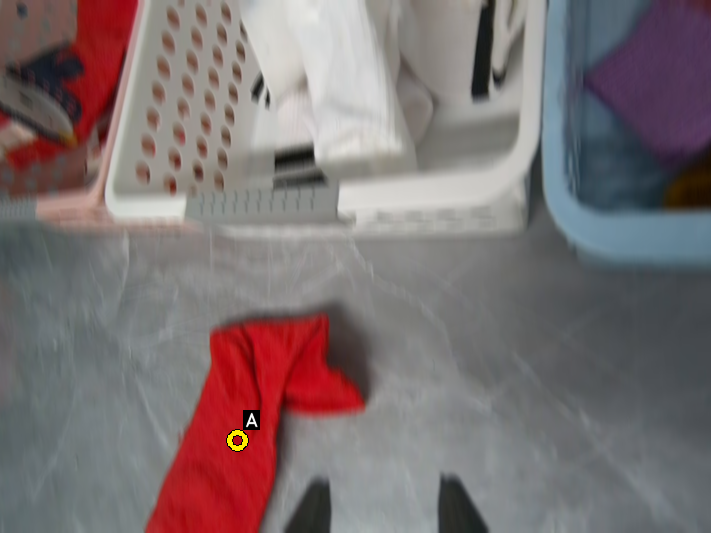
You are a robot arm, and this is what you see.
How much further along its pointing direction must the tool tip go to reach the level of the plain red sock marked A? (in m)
0.105 m
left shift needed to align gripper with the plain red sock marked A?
yes
